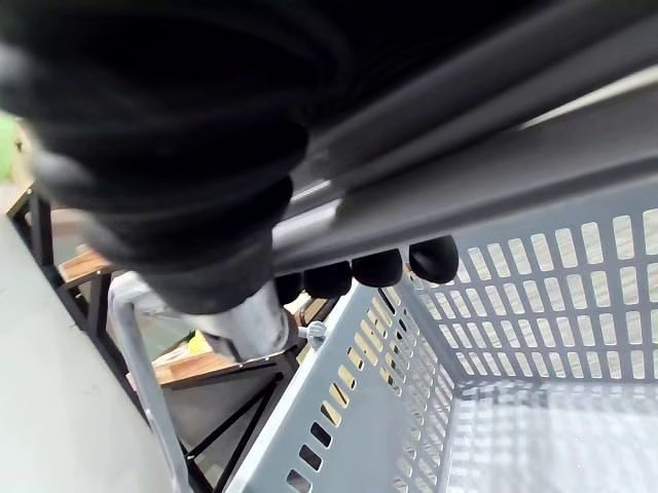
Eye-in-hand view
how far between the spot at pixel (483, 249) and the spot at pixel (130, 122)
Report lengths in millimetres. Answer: 245 mm
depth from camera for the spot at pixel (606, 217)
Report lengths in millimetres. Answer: 191 mm
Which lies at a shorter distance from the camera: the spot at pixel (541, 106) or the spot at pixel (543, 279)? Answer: the spot at pixel (541, 106)
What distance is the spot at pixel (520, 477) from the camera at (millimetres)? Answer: 263 mm
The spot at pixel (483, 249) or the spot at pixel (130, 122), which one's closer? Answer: the spot at pixel (130, 122)
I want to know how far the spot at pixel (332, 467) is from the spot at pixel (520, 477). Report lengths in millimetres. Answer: 175 mm
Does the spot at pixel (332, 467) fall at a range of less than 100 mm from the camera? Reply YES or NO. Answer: NO
